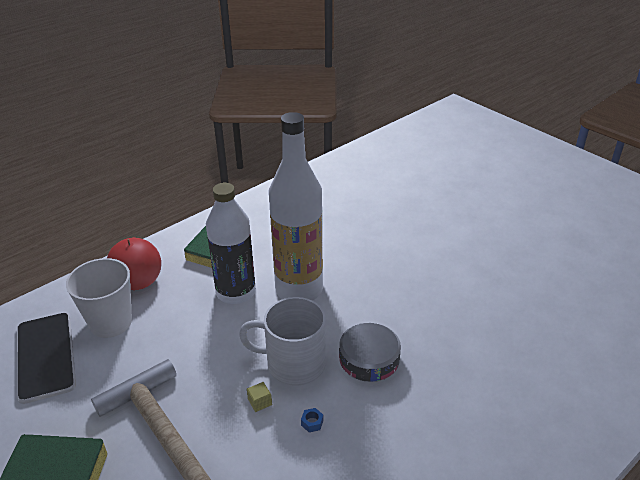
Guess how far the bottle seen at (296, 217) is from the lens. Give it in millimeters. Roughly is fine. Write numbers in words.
nine hundred twenty-one millimetres
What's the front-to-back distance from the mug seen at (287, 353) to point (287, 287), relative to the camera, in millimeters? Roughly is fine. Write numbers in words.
one hundred forty-seven millimetres
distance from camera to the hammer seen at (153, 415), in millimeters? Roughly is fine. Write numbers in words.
eight hundred thirty-four millimetres
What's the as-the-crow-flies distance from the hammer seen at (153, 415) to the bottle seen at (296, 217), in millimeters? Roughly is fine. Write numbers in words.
three hundred twenty millimetres
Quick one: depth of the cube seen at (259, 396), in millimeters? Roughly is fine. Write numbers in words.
eight hundred fifty-six millimetres
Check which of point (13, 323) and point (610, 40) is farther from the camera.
point (610, 40)
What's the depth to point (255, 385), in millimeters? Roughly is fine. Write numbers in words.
eight hundred seventy millimetres
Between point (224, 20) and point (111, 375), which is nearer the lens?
point (111, 375)
